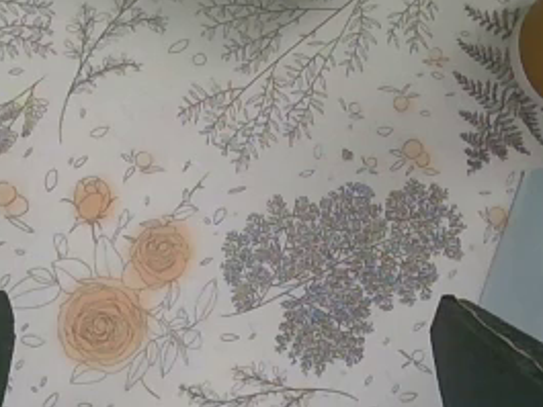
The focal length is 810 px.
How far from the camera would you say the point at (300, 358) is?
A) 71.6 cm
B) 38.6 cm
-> B
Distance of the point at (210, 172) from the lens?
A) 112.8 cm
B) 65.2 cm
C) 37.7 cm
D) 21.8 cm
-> C
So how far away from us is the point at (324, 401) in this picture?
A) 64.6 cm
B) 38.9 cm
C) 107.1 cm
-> B
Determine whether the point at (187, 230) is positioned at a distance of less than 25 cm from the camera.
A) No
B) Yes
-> A
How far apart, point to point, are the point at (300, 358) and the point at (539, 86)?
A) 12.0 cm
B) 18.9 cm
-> B
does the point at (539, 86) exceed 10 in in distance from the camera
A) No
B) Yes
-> B
